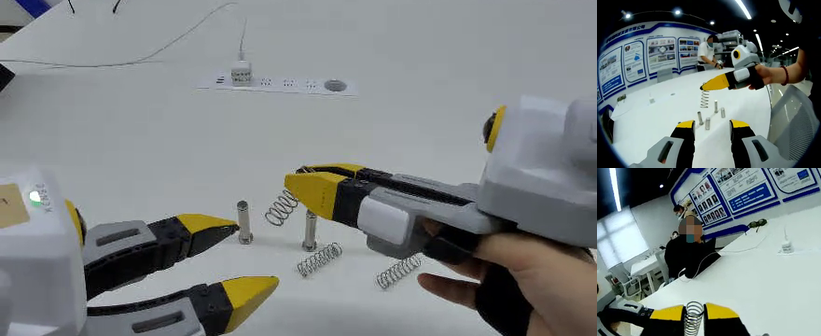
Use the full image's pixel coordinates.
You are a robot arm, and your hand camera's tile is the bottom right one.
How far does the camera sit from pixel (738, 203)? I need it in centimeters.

268.6

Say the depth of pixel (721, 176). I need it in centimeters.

257.0

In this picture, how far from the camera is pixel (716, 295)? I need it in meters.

0.436

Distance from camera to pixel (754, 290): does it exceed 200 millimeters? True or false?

True.

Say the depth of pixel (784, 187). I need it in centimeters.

176.2

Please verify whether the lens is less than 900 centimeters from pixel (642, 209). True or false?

True.

